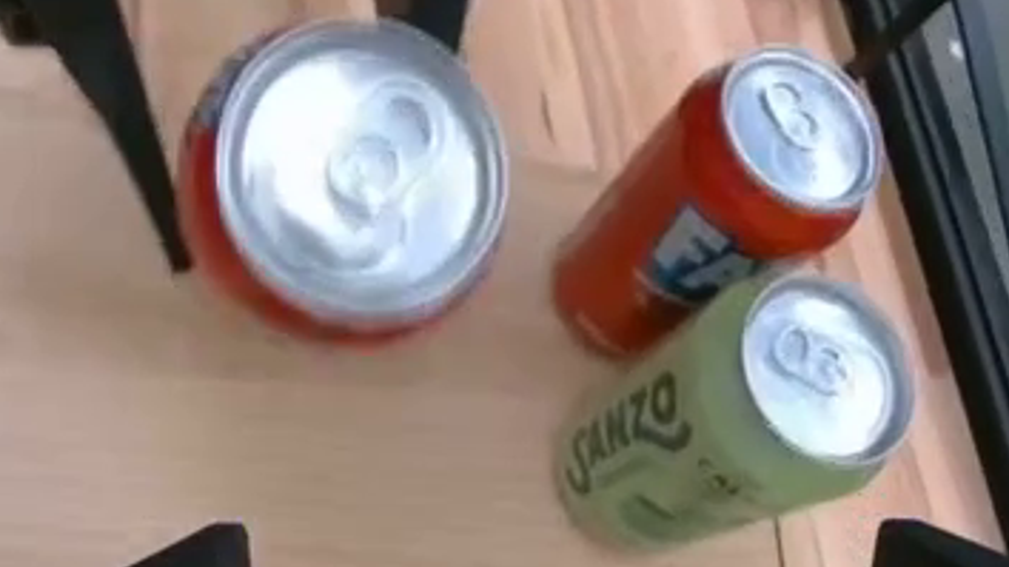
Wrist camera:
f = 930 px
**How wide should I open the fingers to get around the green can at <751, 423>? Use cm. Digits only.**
5.9

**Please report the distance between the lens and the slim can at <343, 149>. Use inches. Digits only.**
6.7

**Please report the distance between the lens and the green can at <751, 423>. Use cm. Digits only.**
23.8

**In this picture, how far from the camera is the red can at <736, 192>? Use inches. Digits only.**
10.4

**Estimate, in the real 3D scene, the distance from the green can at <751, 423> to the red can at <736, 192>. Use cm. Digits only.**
7.0

